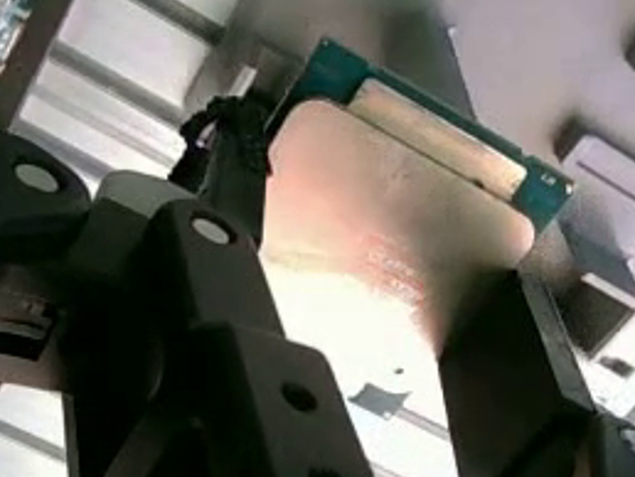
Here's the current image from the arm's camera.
Measured from the camera, the spot at column 126, row 148 is 42.6 cm away.
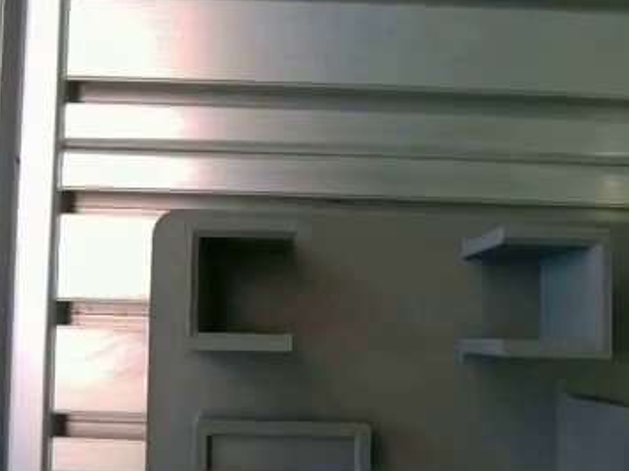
Measured from the camera, the spot at column 0, row 255 is 24.4 cm away.
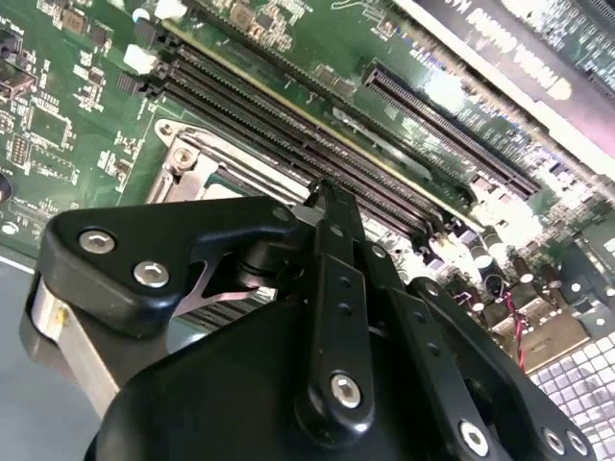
Measured from the camera, the spot at column 56, row 89 is 15.8 cm away.
